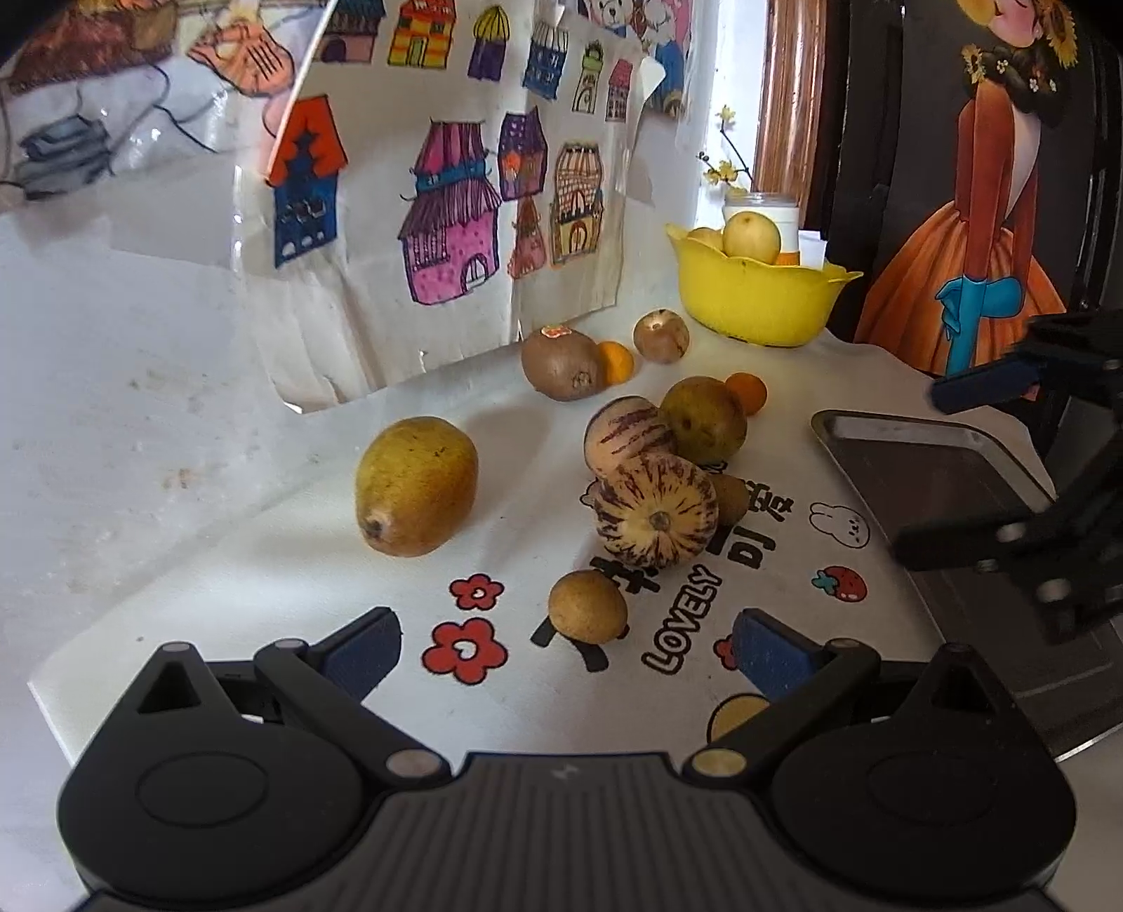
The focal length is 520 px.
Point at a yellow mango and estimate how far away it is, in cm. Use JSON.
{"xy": [415, 485], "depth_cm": 19.5}
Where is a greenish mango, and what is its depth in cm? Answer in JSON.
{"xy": [702, 420], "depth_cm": 26.9}
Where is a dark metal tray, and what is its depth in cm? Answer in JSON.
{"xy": [934, 471], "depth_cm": 32.4}
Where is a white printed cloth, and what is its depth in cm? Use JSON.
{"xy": [295, 562], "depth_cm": 20.7}
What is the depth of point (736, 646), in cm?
13.0
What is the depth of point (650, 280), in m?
0.545
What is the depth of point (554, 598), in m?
0.187
